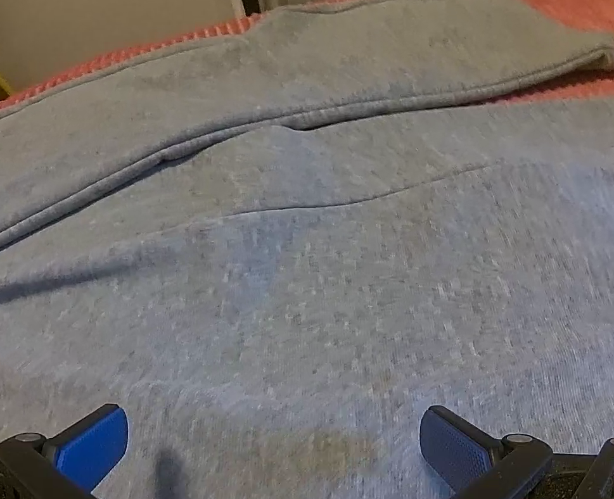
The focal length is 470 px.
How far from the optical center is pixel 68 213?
30.8 cm

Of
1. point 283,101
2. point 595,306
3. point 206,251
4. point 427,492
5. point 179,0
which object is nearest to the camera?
point 427,492

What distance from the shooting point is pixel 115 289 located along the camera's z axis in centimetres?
24.3

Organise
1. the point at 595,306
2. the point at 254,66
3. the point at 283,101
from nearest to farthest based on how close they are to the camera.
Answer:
the point at 595,306 < the point at 283,101 < the point at 254,66

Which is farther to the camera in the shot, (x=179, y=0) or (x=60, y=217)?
(x=179, y=0)

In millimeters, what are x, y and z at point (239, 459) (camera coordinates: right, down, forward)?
(-27, 84, 173)

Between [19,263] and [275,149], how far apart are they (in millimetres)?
184

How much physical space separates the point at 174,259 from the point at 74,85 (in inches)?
15.79

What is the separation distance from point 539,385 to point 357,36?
0.356 metres

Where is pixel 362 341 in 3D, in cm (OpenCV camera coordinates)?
(2.5, 4.1, 20.9)

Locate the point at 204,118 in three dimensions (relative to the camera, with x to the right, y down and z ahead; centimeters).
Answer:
(-7.4, -9.8, 33.3)

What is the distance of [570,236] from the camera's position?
22.3 centimetres

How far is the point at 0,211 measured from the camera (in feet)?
1.031

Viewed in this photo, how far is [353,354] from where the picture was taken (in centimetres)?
20.5

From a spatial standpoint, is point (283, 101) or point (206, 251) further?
point (283, 101)

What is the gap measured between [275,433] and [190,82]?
1.173ft

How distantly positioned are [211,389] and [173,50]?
426 millimetres

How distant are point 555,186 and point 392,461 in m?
0.183

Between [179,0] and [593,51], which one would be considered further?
[179,0]

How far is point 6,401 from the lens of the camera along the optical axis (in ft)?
0.652

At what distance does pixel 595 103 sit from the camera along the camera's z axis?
30.6 centimetres

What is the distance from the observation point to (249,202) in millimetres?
270

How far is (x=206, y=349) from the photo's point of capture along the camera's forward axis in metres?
0.217
